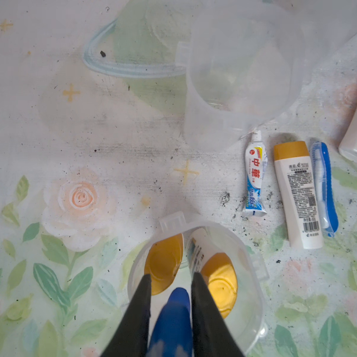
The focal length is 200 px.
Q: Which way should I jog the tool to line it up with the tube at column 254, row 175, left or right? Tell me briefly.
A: Going by the photo, right.
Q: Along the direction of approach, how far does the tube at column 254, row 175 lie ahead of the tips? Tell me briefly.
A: Still 15.2 centimetres.
